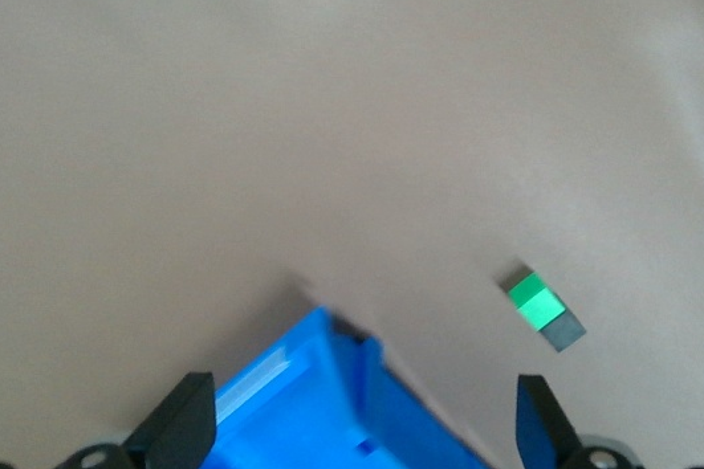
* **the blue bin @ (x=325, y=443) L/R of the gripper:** left
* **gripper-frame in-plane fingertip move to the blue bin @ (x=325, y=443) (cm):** 7.1 left and 22.3 down
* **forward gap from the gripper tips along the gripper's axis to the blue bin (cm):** 37.8
